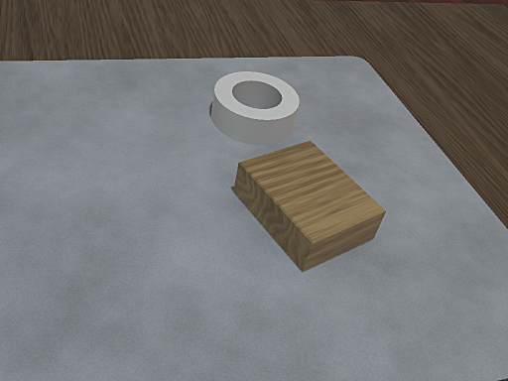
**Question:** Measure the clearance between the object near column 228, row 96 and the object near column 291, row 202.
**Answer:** Around 1 inch.

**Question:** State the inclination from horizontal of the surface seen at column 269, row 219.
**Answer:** Around 90 deg.

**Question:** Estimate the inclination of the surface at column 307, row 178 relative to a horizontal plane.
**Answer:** Around 0 deg.

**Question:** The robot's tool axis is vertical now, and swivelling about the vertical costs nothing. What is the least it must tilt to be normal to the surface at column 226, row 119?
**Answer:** Around 90 deg.

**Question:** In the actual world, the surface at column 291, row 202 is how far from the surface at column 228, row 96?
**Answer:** Around 4 inches.

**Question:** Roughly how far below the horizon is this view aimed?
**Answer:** Around 42 deg.

